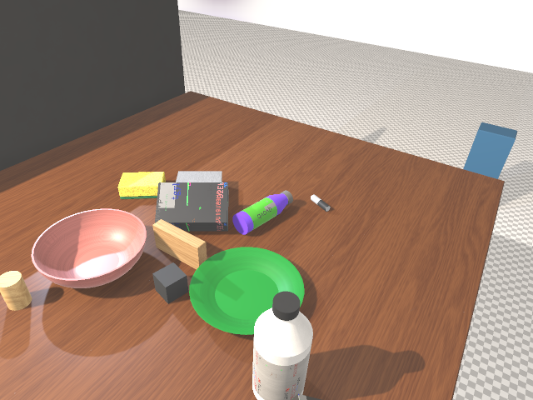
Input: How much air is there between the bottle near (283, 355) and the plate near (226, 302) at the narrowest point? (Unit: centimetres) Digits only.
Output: 3.3
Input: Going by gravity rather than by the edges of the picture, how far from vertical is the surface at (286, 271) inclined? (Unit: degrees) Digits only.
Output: 63
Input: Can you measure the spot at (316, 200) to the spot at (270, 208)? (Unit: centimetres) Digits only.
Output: 12.6
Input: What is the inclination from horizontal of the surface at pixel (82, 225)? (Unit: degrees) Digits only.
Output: 61
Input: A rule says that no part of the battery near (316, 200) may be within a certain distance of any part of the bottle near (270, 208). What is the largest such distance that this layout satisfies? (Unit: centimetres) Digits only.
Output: 5.2
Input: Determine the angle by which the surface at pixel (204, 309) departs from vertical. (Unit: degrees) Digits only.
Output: 63
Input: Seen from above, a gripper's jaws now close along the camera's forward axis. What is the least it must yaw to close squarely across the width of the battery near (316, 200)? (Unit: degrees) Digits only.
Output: 56
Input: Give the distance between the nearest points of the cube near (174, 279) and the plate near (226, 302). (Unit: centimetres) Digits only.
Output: 0.4
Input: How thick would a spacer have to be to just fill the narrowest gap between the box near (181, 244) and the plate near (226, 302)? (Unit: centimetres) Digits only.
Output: 0.6
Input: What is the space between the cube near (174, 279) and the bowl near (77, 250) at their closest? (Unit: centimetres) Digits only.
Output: 3.8
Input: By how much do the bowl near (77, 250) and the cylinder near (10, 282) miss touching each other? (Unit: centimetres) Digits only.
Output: 2.1
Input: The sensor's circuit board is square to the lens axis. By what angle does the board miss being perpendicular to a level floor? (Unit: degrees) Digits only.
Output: 35
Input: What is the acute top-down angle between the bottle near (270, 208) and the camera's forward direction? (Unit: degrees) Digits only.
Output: 43
